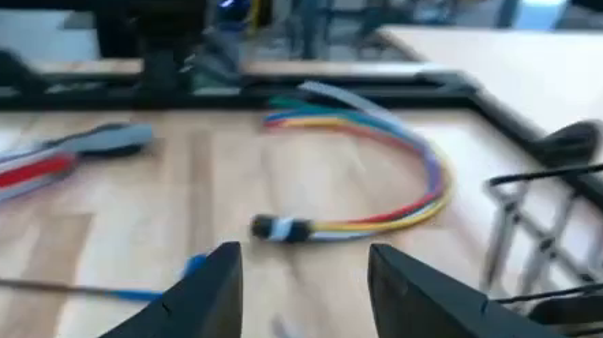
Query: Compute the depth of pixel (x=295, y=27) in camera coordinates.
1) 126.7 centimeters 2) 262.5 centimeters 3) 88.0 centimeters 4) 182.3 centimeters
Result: 2)
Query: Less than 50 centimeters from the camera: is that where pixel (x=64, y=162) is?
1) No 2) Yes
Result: 2)
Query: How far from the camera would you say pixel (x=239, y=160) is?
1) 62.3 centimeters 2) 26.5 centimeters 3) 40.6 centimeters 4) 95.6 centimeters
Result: 3)
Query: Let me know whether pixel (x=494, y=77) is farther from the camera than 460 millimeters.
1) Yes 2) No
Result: 1)
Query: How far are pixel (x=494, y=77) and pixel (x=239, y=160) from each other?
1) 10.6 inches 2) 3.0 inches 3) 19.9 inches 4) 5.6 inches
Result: 3)
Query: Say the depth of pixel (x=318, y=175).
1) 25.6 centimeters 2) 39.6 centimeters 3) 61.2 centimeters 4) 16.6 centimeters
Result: 2)
